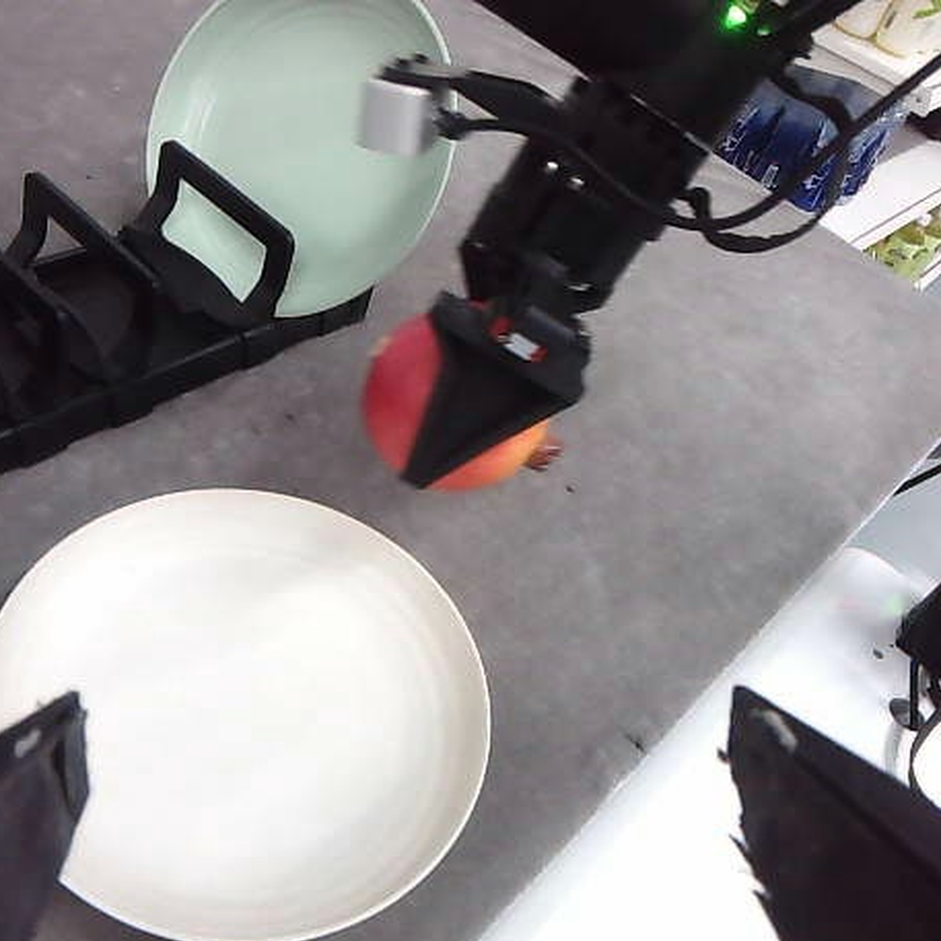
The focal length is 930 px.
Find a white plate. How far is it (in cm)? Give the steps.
Location: (274, 670)
Edges: (125, 509), (360, 921)
Size in the image = √((360 − 125)² + (921 − 509)²) = 474 px
Real size ≈ 20.1 cm
Distance = focal length × real size / size in the image = 930 × 20.1 / 474 = 39.4 cm
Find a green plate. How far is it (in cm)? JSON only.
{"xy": [262, 91], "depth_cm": 56.9}
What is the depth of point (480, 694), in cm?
40.4
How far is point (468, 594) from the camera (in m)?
0.477
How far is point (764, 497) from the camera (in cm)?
59.7
